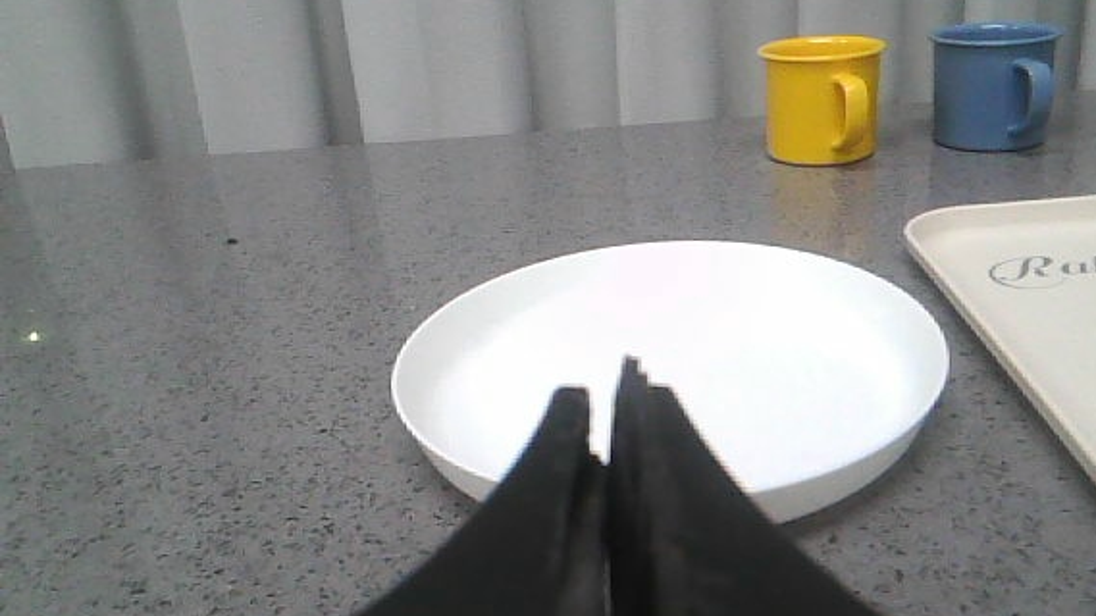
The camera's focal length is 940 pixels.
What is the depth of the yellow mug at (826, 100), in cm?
54.7
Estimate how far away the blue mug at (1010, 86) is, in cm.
54.6
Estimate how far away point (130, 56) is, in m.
0.724
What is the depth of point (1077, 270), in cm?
39.0
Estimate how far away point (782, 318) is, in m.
0.373
